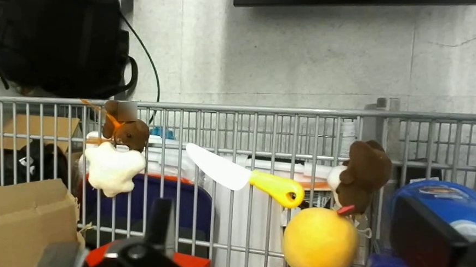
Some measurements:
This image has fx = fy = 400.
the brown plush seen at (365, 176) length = 6.0 centimeters.
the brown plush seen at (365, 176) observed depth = 34.1 centimeters.
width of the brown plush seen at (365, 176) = 3.3 centimeters.
